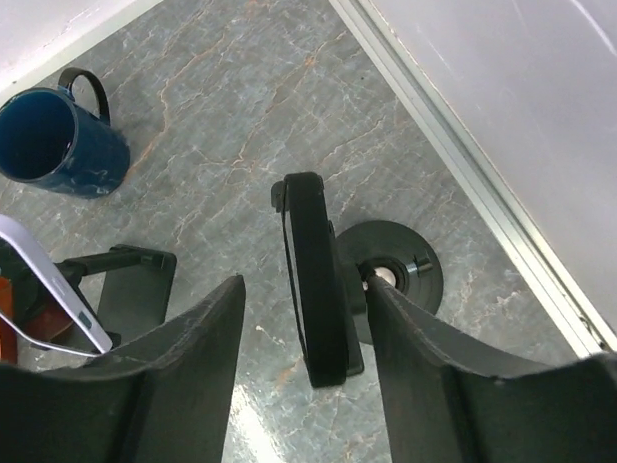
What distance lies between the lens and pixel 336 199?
38.2 cm

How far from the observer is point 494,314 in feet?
1.129

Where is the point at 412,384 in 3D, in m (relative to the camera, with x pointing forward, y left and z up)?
(0.083, -0.022, -0.033)

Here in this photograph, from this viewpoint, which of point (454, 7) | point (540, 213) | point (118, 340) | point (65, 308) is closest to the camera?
point (65, 308)

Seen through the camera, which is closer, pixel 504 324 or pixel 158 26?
pixel 504 324

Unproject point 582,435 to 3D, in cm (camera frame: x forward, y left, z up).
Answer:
(3.7, -2.6, -1.9)

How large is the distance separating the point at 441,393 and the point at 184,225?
371 mm

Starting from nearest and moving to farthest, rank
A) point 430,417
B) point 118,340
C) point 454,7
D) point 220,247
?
point 430,417 → point 454,7 → point 118,340 → point 220,247

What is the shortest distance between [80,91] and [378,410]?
46.8 cm

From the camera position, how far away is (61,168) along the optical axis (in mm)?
340

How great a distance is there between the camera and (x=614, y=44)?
198 millimetres

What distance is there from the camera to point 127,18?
17.96 inches

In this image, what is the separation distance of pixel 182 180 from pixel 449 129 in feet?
0.902

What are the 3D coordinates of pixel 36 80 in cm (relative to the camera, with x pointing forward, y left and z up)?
(46.4, 32.5, 18.1)

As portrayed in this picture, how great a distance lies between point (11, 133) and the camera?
0.362 metres

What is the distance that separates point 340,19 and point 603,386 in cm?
44.6

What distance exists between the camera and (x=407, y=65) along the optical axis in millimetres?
394

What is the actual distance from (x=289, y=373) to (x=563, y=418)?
0.347 metres

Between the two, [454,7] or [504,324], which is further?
[504,324]

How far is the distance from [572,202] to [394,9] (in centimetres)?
24.5

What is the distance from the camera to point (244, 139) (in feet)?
1.333

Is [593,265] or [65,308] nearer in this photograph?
[65,308]

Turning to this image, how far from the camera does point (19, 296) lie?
285 mm
